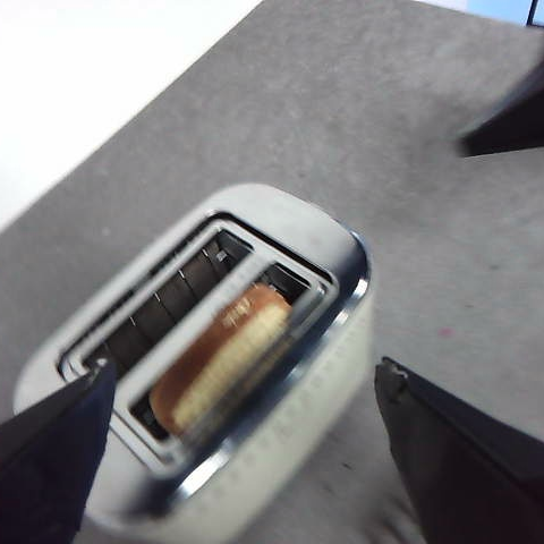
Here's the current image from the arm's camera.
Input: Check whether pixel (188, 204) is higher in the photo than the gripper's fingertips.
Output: Yes.
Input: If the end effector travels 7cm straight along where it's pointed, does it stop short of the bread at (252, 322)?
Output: Yes
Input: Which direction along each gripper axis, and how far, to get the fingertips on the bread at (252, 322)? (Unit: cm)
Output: Move 0.3cm right, 5.9cm down and 15.3cm forward.
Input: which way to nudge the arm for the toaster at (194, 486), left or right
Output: Confirmed: left.
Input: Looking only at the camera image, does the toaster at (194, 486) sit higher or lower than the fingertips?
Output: The toaster at (194, 486) is lower in the camera image.
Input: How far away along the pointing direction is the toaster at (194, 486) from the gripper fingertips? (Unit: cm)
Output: Looks like 11.8cm.
